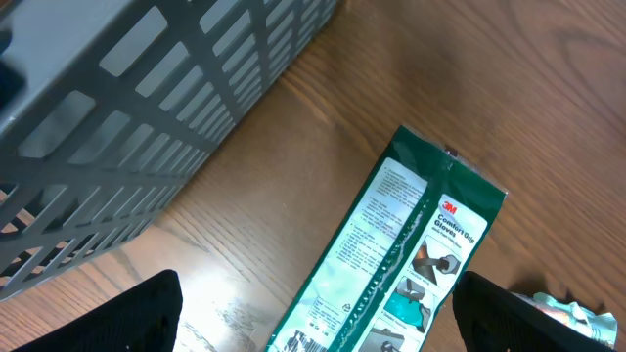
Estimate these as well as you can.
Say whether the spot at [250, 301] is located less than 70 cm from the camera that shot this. yes
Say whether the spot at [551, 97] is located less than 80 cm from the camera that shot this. yes
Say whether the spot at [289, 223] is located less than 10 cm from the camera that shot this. no
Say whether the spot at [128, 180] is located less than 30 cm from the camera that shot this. yes
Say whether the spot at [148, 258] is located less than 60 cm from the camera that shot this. yes
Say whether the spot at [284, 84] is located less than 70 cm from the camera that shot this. yes
